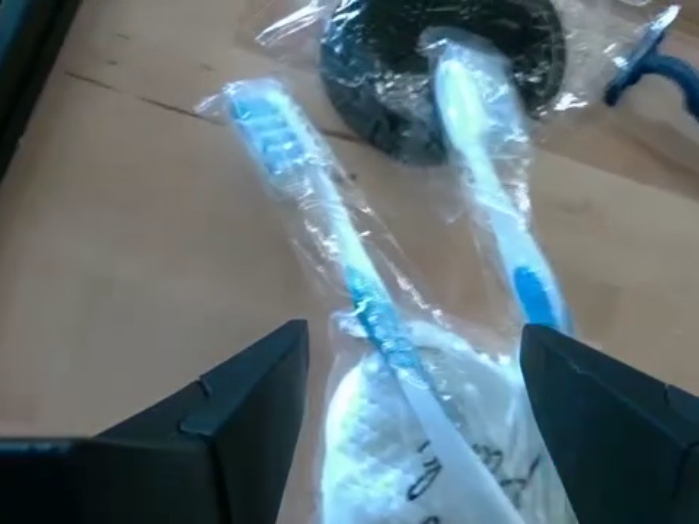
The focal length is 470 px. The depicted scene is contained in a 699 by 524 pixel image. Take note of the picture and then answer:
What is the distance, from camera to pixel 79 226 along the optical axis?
14.7 centimetres

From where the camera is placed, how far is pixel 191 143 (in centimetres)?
15.6

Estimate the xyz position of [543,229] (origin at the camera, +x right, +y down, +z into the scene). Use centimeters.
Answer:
(7.1, -1.2, 16.8)

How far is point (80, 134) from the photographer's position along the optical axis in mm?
151

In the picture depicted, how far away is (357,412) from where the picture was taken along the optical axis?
12.5 centimetres

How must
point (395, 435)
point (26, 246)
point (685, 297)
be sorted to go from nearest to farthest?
point (395, 435) → point (26, 246) → point (685, 297)

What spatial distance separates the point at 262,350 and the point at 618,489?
0.062 m

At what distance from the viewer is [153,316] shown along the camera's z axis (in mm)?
145

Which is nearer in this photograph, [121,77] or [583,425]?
[583,425]

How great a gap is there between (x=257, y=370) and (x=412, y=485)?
0.067 metres

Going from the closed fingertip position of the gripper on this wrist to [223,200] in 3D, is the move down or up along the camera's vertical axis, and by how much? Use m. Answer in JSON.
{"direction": "up", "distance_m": 0.040}

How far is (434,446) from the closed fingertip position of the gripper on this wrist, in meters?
0.032

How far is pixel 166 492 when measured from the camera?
0.158ft

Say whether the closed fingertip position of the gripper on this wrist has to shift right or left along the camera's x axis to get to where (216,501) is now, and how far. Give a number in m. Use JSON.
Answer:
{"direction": "left", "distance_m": 0.032}

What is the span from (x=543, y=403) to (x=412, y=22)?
12.4 cm

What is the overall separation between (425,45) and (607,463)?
12.8 cm

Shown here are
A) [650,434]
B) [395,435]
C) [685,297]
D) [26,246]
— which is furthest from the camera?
[685,297]

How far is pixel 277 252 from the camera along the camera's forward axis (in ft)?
0.504

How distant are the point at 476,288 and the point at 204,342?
9.1 cm

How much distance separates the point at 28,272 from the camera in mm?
143

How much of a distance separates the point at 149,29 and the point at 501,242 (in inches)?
5.29

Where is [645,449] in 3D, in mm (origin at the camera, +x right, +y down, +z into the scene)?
(40, 25, 62)

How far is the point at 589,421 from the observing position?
2.93 inches

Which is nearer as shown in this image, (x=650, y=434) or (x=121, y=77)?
(x=650, y=434)

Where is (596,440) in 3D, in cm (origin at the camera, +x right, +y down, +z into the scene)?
(3.9, 2.8, 7.3)

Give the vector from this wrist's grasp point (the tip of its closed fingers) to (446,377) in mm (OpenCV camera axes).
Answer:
(12, 12, 20)

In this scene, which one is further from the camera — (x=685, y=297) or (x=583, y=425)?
(x=685, y=297)
